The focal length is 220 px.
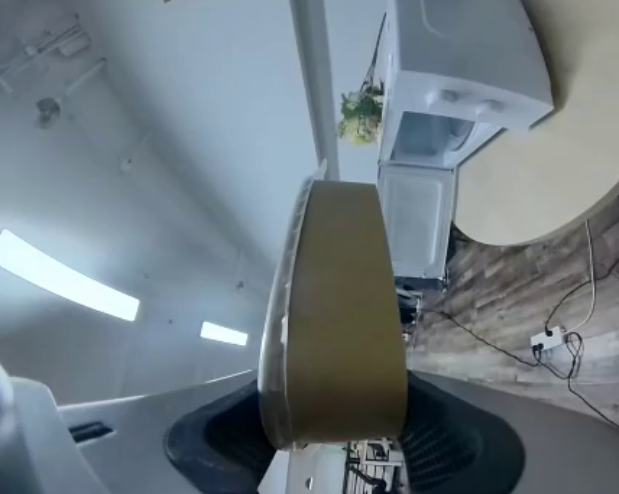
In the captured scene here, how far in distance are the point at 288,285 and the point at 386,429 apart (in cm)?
7.1

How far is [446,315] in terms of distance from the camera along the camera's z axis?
208.3 cm

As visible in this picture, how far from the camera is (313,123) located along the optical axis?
1579 millimetres

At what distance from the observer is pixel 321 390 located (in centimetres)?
6.4

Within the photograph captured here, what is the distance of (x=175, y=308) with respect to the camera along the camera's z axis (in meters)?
2.543

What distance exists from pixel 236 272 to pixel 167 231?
142.9 cm

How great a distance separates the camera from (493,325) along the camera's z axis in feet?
3.795

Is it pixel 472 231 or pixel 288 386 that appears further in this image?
pixel 472 231

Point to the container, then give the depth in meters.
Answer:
[330,312], 0.084 meters

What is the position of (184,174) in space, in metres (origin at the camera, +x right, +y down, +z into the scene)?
(-1.396, -0.814, 2.259)

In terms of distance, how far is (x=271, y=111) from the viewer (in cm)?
152.1

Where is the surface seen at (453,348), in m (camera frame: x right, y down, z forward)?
(1.426, 1.022, 1.750)

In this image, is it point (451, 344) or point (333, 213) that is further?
point (451, 344)

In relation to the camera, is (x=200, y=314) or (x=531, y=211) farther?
(x=200, y=314)

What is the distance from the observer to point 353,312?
8.3 centimetres

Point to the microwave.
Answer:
(460, 52)

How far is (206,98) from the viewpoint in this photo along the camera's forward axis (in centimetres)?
146.5

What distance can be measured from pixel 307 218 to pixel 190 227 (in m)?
2.918

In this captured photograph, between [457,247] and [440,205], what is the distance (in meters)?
1.772
